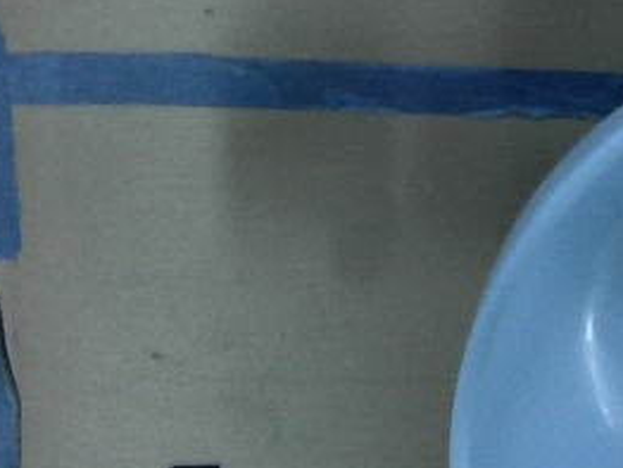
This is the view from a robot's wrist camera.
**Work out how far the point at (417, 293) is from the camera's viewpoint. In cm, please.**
~22.5 centimeters

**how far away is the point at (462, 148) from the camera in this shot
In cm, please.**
~21.4 centimeters

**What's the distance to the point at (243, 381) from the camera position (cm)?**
~23.5 centimeters

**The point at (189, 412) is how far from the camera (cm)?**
~23.8 centimeters

